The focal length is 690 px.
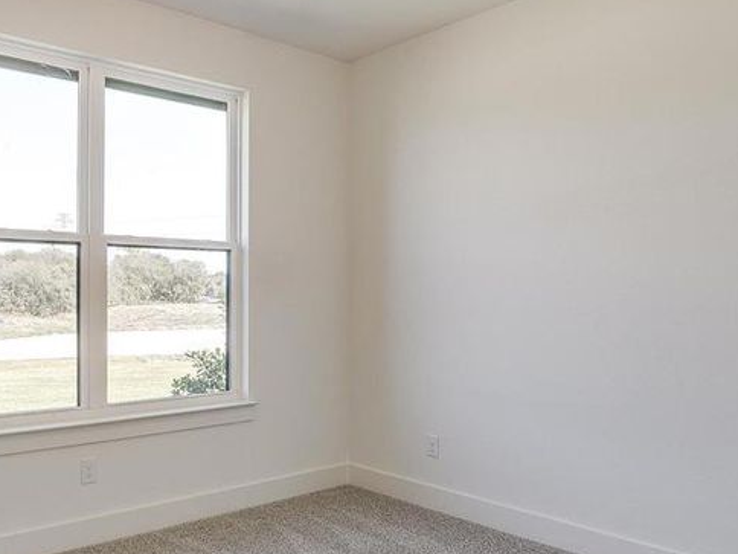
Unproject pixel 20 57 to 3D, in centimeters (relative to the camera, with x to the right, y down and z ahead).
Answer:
(-158, -100, 295)

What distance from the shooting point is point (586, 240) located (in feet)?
10.9

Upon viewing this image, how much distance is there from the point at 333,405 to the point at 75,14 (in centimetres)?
259

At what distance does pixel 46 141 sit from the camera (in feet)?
9.99

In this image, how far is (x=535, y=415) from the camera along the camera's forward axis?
345 cm

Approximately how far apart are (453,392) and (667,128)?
162 centimetres

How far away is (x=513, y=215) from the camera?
141 inches

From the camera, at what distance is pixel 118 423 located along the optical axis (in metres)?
3.17

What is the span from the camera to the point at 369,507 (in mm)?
3784

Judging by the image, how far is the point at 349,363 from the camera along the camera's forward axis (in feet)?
14.2

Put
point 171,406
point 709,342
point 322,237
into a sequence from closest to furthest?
point 709,342 < point 171,406 < point 322,237

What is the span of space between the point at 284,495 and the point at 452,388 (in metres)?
1.13

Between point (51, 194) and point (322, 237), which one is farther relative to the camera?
point (322, 237)

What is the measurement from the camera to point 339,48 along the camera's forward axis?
4.09 meters

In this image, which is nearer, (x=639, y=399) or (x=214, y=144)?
(x=639, y=399)

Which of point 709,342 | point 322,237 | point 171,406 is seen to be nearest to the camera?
point 709,342

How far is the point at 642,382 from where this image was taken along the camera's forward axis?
123 inches

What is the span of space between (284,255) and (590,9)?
1939 millimetres

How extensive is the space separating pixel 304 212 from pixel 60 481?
202 cm

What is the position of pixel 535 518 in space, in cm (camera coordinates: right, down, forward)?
(78, 115, 342)

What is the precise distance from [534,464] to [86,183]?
8.35ft

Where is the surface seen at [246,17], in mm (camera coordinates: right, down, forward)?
(-651, -1353, 3574)

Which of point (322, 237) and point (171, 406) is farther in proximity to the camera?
point (322, 237)
